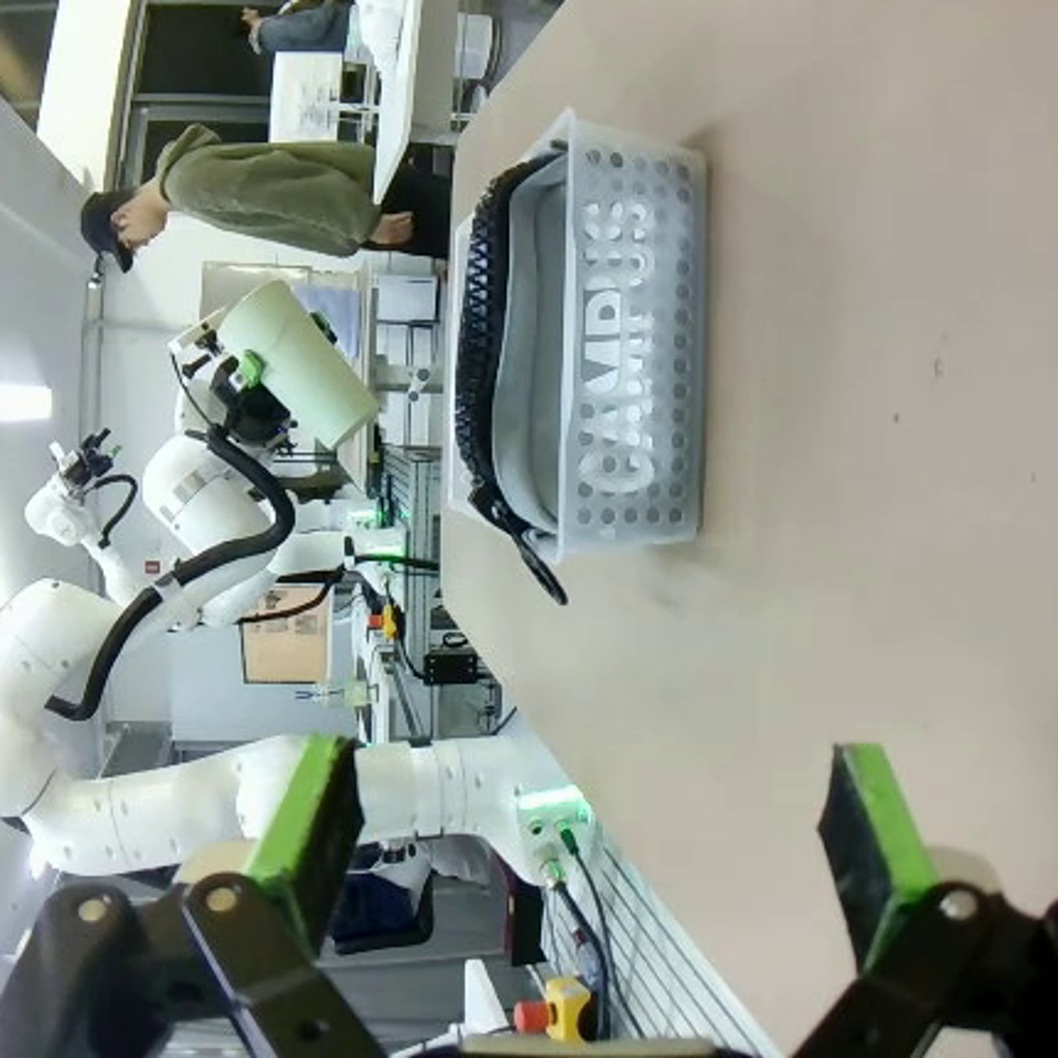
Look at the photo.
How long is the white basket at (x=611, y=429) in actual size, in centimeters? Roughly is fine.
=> It's 20 centimeters long.
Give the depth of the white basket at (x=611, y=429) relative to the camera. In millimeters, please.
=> The depth is 427 millimeters.
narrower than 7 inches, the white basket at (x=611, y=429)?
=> Yes
